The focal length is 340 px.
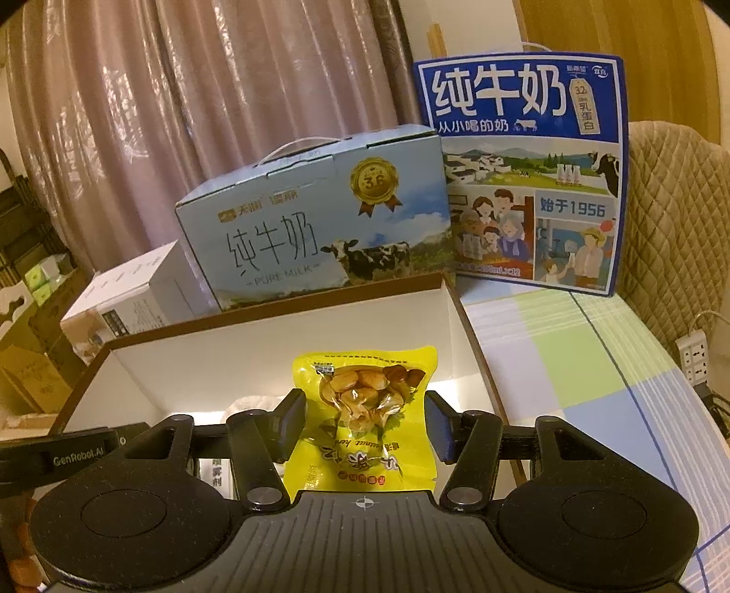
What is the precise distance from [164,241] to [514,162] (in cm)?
142.9

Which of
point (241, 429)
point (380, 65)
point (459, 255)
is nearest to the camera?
point (241, 429)

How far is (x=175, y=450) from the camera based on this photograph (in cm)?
6.7

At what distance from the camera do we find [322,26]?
86.0 centimetres

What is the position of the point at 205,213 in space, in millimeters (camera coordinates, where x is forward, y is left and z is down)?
(306, 161, -103)

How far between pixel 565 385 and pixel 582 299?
0.457 feet

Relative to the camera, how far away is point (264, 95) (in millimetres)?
1020

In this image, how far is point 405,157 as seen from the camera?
30.0cm

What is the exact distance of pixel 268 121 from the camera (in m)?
1.08

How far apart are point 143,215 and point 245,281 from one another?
1.25 m

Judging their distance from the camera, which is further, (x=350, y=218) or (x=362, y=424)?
(x=350, y=218)

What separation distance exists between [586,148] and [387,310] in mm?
266

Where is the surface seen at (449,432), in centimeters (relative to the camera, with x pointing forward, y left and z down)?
(9.7, -2.6, 3.5)

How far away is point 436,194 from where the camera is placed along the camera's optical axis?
0.33 meters

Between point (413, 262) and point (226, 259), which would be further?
point (413, 262)

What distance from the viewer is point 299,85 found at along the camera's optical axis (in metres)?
1.00

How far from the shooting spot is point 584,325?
322 millimetres
